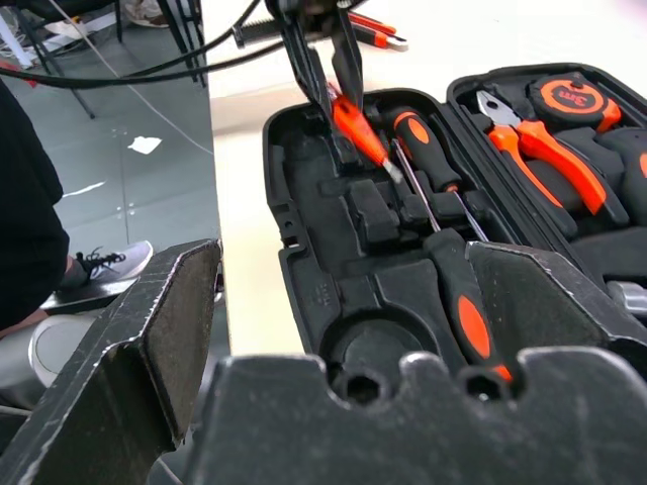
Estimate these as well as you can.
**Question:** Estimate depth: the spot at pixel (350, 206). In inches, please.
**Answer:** 10.5

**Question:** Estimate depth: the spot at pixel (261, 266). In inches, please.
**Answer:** 10.2

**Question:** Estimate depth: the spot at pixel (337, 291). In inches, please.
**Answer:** 8.8

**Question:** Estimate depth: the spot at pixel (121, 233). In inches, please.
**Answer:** 48.9

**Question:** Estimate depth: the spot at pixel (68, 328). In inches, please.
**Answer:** 15.5

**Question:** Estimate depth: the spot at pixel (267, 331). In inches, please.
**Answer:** 9.1

